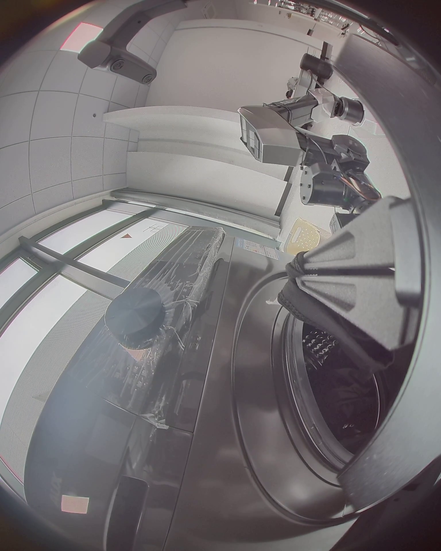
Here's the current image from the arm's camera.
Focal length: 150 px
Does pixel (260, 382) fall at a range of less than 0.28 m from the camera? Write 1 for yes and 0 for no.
1
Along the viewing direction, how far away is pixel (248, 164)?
Depth: 1.98 m.
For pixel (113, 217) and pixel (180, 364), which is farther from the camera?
The more distant is pixel (113, 217).
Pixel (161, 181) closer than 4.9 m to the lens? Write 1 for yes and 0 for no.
1
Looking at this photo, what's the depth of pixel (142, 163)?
It's about 1.98 m away.
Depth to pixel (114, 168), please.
It's 1.79 m away.
